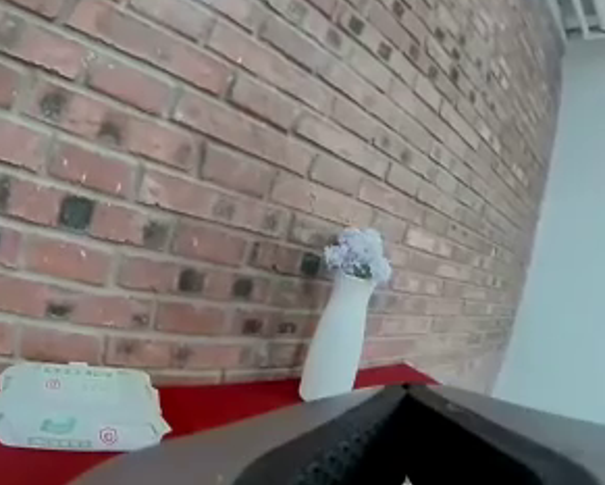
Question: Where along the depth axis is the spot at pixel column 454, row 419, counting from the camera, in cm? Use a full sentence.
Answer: Relative to the camera, the spot at pixel column 454, row 419 sits at a depth of 7.6 cm.

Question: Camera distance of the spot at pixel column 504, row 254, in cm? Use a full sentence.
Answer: The spot at pixel column 504, row 254 is at a depth of 109.2 cm.

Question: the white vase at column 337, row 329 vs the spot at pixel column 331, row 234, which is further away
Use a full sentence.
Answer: When the white vase at column 337, row 329 and the spot at pixel column 331, row 234 are compared by camera distance, the farther is the spot at pixel column 331, row 234.

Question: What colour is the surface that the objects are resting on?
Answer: Red

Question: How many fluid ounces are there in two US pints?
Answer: Two US pints equal 32 US fluid ounces.

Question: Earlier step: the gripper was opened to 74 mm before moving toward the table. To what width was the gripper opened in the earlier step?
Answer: 74 mm

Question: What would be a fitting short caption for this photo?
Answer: Vase and carton by a brick wall

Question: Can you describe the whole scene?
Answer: A tall white vase holding pale bluish-purple flowers stands on a red surface in front of a brick wall. To the left is a whitish carton with red and green markings. Part of a dark gripper shows at the bottom of the view.

